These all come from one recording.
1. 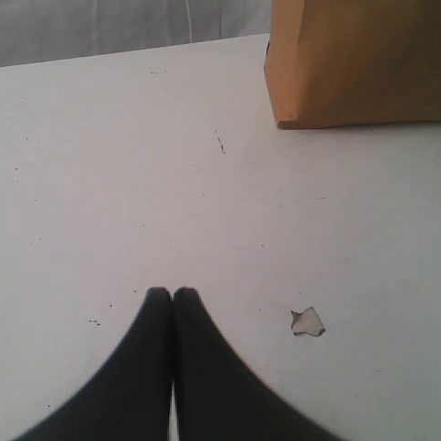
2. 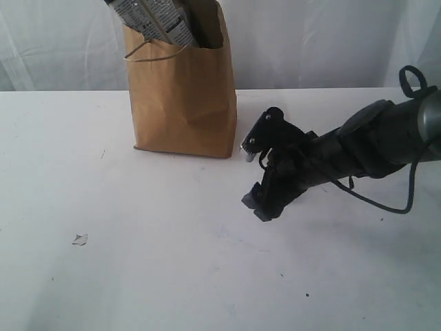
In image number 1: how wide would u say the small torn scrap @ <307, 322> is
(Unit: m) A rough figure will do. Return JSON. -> {"answer_m": 0.02}
